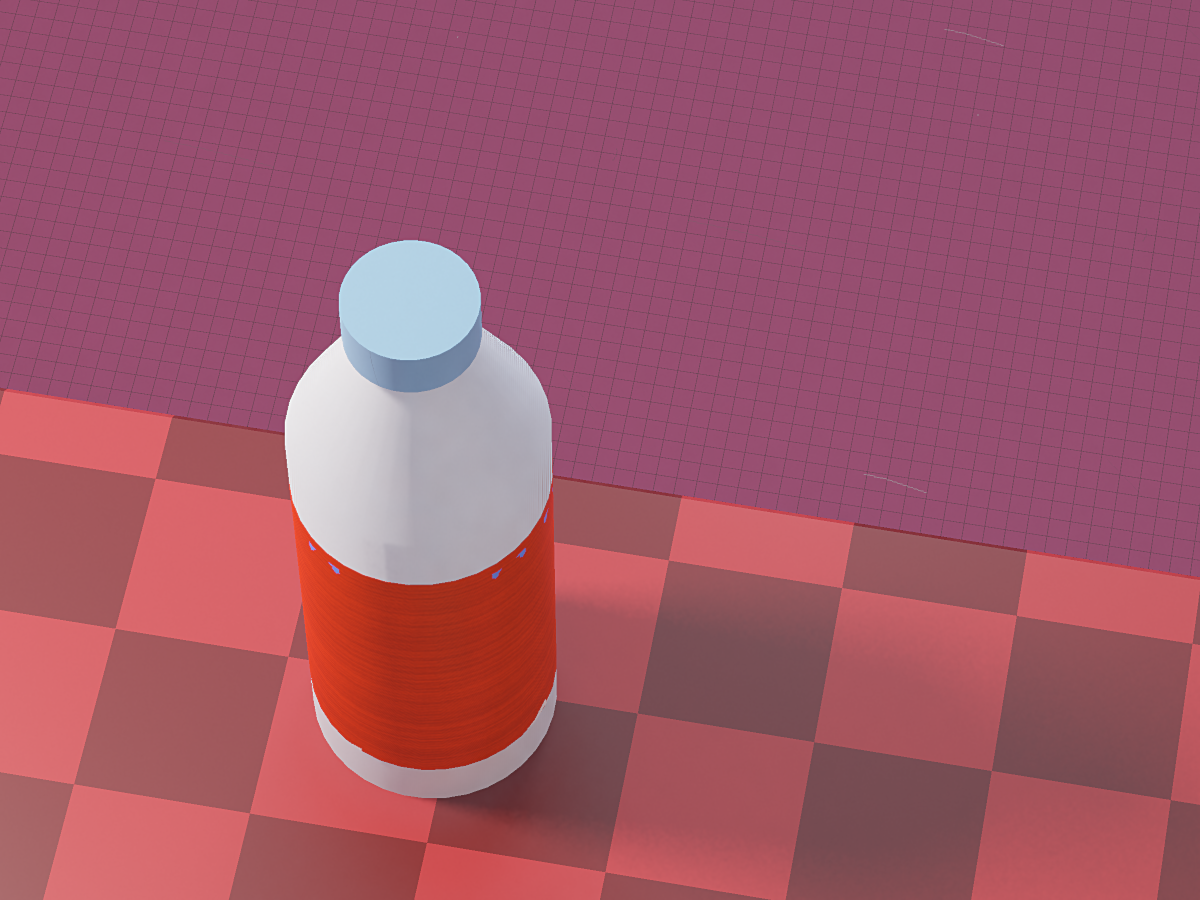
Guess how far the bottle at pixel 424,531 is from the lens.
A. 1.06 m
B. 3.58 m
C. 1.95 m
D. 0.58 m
A.
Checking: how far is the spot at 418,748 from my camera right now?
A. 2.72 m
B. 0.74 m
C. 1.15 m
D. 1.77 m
C.
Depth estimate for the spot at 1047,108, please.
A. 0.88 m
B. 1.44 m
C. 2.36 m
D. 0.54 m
C.
